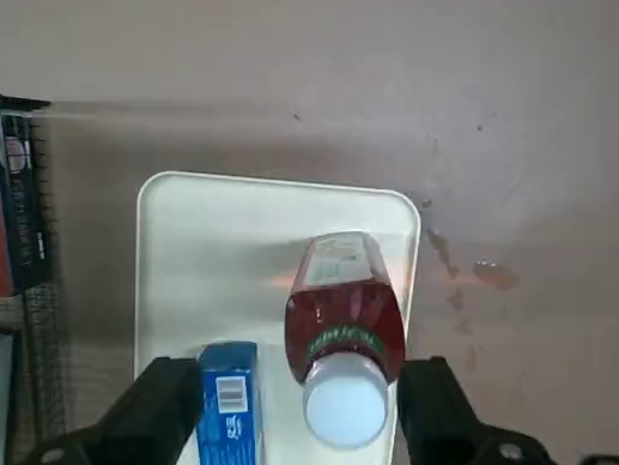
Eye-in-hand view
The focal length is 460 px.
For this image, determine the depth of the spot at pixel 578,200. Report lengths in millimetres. I'd say 427 millimetres.
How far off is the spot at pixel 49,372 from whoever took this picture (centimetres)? About 48.8 centimetres.
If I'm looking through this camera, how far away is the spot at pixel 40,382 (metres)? 0.491 metres, roughly.
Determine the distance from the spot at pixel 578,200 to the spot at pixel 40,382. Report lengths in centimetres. Straight line: 56.9 centimetres.
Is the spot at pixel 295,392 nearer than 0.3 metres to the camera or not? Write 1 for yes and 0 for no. 0
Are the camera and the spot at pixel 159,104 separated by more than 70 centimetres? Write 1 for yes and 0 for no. 0
